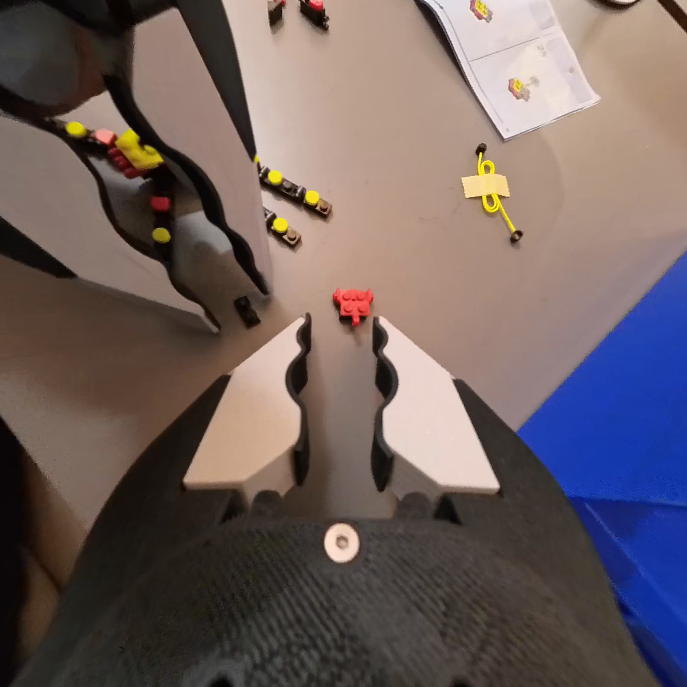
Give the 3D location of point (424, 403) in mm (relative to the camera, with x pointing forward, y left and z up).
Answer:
(83, -23, -17)

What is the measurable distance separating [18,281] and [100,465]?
101 millimetres

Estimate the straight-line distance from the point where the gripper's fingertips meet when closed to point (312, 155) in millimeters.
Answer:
111

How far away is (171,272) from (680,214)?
366mm

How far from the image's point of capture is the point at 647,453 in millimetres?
97

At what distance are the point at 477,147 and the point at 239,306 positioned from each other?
19.4 cm

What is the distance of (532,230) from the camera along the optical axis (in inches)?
7.87

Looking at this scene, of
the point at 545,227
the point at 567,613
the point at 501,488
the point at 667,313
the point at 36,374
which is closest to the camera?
the point at 567,613

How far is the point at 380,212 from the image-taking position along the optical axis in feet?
0.603

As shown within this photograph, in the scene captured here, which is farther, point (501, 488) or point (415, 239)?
point (415, 239)

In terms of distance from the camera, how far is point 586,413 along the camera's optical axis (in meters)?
0.139

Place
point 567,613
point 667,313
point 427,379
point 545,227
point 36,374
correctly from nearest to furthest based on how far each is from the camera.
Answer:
1. point 567,613
2. point 427,379
3. point 36,374
4. point 667,313
5. point 545,227

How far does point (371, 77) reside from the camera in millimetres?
200

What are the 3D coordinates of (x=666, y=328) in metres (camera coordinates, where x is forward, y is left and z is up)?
(0.152, -0.170, 0.008)

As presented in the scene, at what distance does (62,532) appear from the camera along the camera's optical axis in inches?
6.71

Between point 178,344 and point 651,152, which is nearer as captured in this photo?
point 178,344

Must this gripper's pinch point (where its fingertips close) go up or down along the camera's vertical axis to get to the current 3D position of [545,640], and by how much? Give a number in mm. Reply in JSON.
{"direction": "down", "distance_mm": 56}

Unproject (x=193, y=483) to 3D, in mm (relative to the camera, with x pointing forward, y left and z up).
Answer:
(63, 33, -31)

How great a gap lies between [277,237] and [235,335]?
0.063 meters

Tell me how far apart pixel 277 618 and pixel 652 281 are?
298 millimetres

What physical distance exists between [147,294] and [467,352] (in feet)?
0.545

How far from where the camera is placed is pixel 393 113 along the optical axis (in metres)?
0.198

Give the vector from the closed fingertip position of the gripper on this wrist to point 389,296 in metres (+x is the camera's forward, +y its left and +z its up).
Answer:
(0.022, -0.028, 0.014)

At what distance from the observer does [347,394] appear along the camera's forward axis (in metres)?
0.161

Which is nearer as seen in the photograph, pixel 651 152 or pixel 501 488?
pixel 501 488

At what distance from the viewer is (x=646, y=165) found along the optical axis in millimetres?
227

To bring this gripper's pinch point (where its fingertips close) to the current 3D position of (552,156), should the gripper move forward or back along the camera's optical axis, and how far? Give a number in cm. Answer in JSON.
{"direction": "forward", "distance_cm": 6.1}
